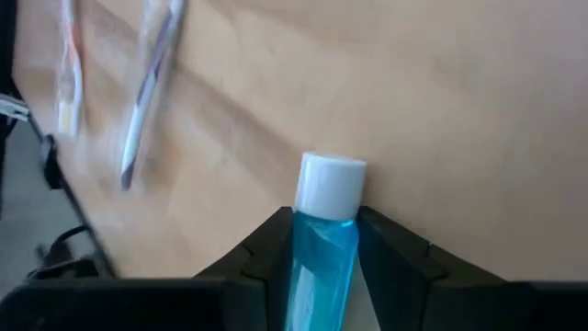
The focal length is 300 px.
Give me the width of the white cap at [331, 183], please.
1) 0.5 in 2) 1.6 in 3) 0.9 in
3)

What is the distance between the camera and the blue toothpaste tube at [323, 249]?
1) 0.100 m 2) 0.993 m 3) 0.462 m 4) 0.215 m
1)

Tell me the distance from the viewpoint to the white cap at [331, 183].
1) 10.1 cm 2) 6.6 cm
1)

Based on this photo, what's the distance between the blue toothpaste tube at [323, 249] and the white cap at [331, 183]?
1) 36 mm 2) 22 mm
2)

